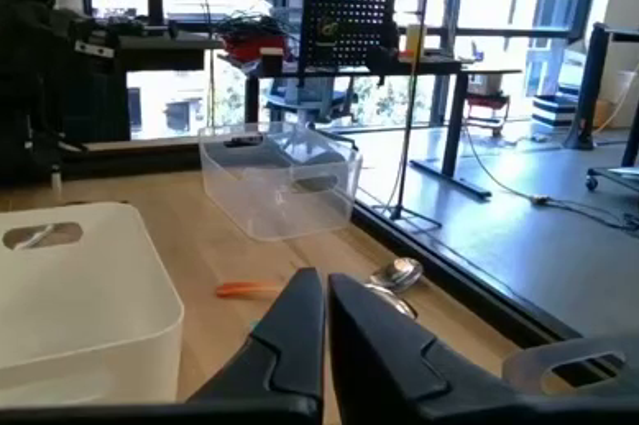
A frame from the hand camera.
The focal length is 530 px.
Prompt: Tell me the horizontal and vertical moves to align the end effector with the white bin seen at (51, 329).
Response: Left by 0.186 m, down by 0.172 m.

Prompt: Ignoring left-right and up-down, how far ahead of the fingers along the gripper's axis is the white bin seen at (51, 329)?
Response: 0.238 m.

